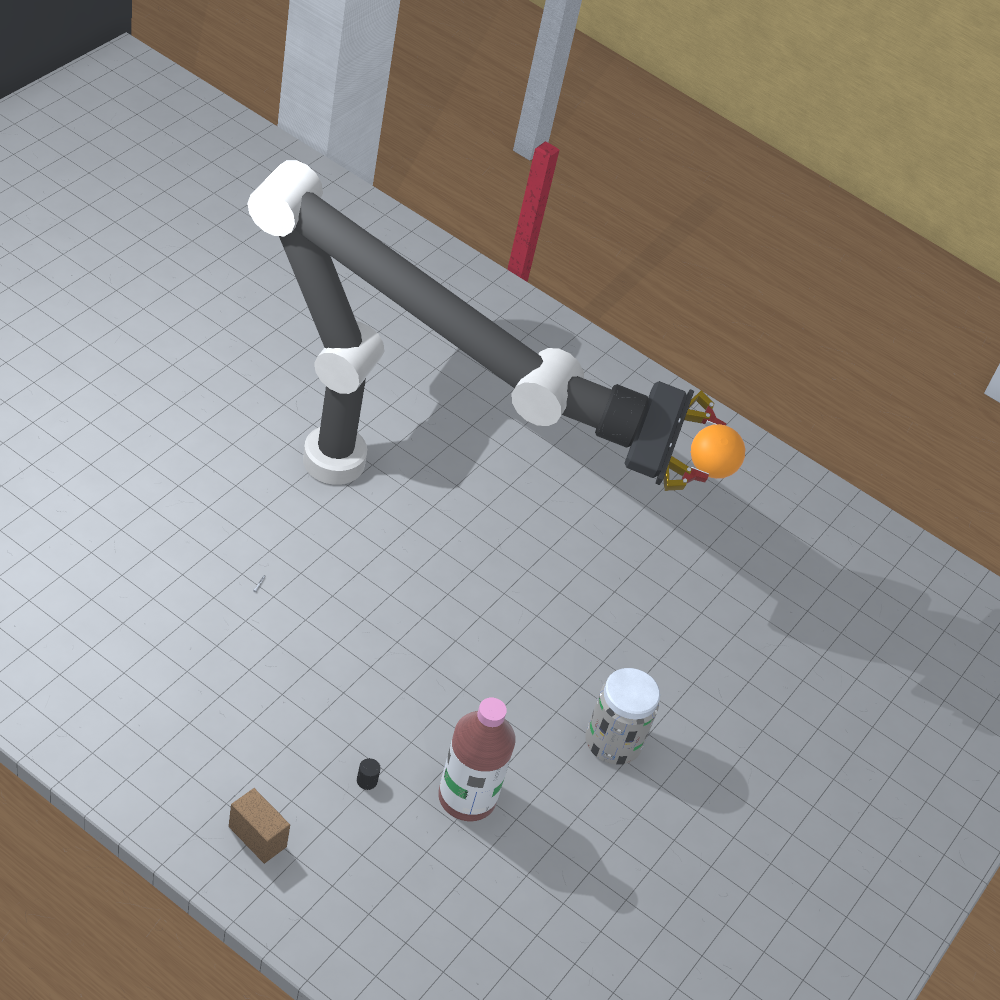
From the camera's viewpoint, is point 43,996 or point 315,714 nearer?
point 315,714

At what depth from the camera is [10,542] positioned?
221.1 cm

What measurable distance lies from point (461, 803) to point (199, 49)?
2.83 meters

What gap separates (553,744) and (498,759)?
18.9cm

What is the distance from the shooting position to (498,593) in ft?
7.51

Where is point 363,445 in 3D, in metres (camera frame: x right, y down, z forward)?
(-0.180, -0.072, 2.370)

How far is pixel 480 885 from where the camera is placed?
2.01 m

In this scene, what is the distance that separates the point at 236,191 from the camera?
106.94 inches

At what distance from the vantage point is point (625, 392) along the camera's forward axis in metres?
2.06

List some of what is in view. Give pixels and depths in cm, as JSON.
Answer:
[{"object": "cap", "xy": [368, 773], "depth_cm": 204.5}, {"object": "jar", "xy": [623, 716], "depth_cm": 207.3}]

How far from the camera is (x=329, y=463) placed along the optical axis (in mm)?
2338

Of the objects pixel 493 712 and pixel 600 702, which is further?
pixel 600 702

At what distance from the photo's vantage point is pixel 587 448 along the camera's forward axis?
2485 millimetres

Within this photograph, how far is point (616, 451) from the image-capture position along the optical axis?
8.172 ft

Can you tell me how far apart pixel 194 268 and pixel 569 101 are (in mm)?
2110

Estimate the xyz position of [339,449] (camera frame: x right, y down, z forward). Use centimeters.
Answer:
(-20.8, -6.5, 233.3)

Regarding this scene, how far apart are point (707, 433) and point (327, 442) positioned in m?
0.53

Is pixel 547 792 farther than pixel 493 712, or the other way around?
pixel 547 792
